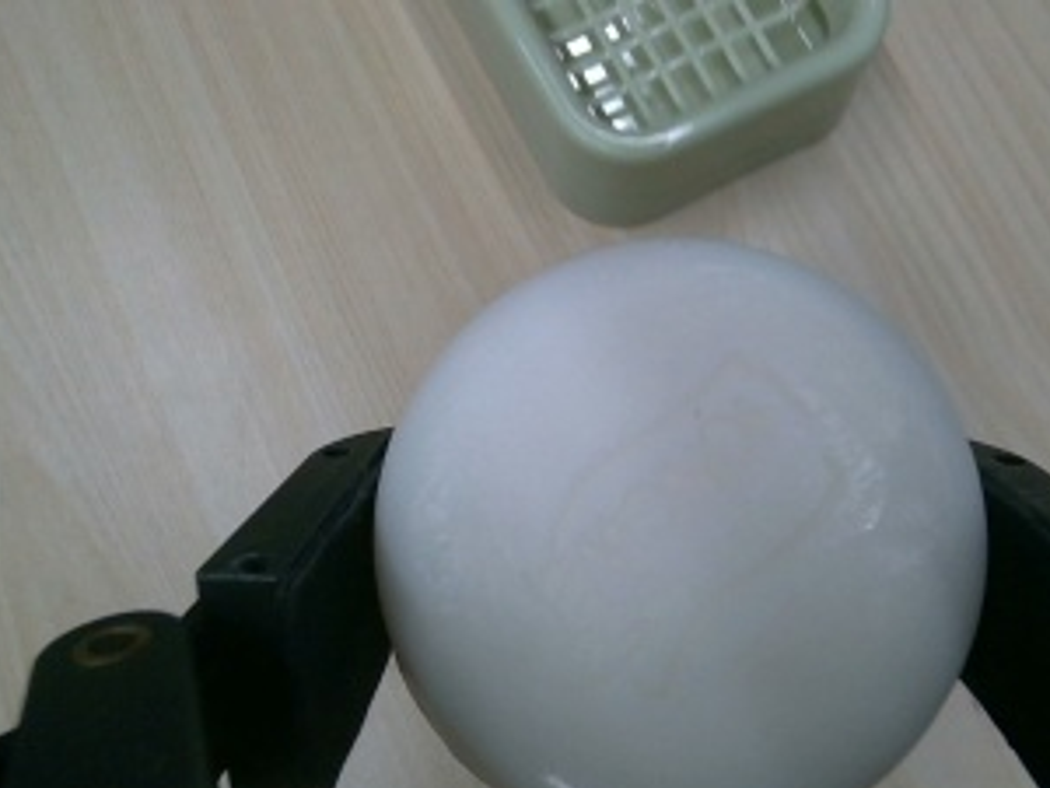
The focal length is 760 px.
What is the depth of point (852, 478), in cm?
6.9
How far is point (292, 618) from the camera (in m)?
0.065
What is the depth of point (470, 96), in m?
0.202
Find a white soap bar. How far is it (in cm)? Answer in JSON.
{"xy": [684, 523], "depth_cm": 6.8}
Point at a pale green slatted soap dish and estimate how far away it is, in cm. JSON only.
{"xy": [663, 92], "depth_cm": 18.2}
